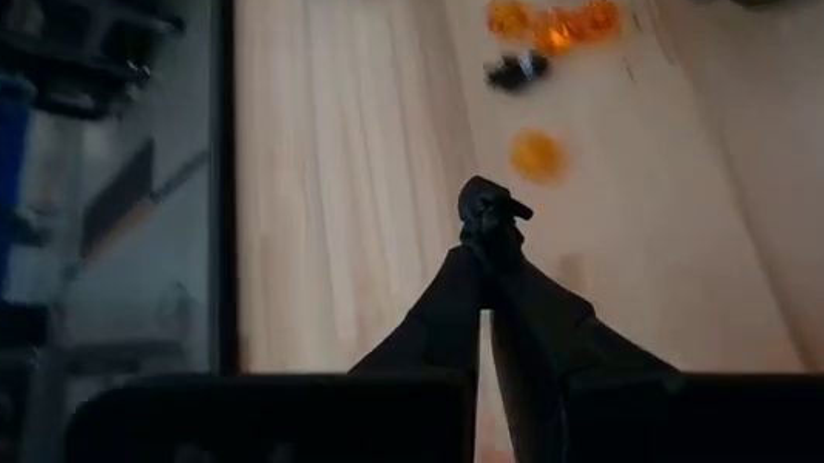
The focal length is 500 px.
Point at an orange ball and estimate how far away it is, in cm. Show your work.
Position in the image: (536, 152)
Edge pixels: (511, 156), (563, 156)
Span in pixels = 563 - 511 = 52 px
Actual span ≈ 2.5 cm
Distance = focal length · actual span / span in pixels = 500 · 2.5 / 52 = 24.0 cm
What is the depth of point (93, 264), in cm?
357.7
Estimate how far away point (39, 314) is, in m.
3.815
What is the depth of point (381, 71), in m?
0.351
